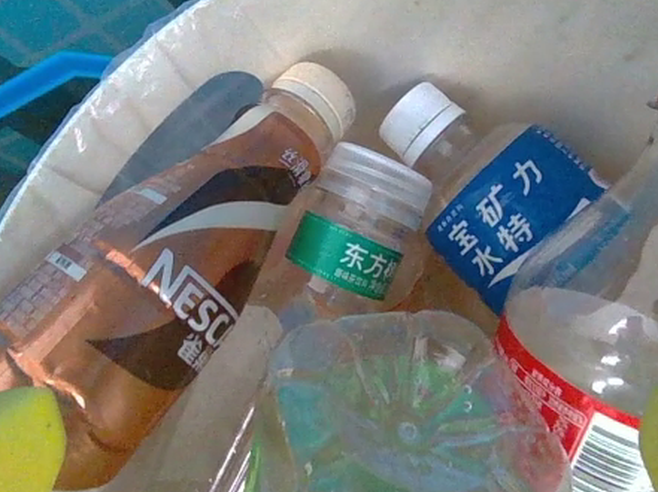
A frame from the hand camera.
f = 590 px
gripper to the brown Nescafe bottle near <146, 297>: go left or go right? left
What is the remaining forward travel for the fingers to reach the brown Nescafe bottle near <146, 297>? 6.0 centimeters
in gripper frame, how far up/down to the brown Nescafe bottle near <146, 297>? down: 2.1 centimeters
